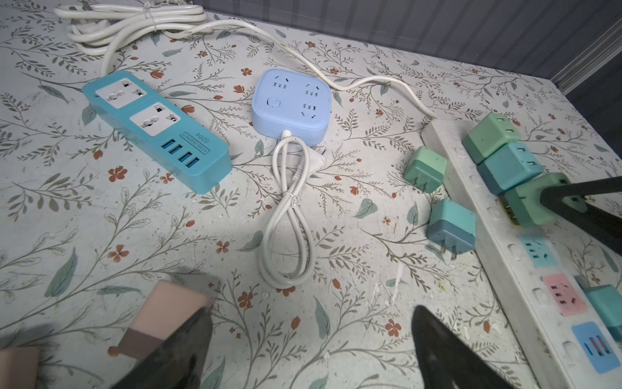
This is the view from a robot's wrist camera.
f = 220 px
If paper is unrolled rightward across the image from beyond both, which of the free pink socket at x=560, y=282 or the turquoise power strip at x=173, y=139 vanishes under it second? the free pink socket
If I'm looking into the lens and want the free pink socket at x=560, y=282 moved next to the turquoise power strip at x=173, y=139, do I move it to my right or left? right
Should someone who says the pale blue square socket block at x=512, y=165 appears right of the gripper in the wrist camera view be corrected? no
